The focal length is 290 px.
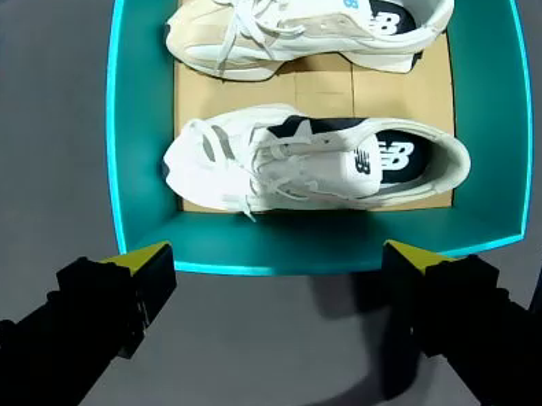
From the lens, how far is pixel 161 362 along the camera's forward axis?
411 millimetres

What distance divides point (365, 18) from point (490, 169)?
21.0 cm

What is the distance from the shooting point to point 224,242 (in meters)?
0.255

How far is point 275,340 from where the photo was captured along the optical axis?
1.284 feet

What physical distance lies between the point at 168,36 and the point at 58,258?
0.380m

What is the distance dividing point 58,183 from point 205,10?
0.321m

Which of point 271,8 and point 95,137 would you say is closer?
point 271,8

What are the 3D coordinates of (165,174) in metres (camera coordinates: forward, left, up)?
(0.279, 0.106, 0.025)

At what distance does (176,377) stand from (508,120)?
0.586 metres

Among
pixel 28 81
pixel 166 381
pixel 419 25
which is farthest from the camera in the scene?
pixel 166 381

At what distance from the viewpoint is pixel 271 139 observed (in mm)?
247

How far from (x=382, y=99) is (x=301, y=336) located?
1.103ft

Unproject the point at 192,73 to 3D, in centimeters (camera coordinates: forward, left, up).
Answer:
(30.3, 9.2, 14.7)

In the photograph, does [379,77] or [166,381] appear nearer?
[379,77]

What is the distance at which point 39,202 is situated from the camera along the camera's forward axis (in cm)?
35.3

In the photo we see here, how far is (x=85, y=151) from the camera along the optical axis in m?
0.333

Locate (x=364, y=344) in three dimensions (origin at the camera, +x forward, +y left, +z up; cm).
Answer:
(39.5, -13.8, -22.5)

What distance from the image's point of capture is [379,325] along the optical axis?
0.386 m

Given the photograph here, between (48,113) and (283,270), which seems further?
(48,113)

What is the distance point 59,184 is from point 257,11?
0.359m

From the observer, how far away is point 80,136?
1.078ft

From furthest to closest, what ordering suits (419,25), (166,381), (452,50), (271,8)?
(166,381) > (452,50) > (419,25) > (271,8)

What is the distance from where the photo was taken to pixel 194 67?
276mm
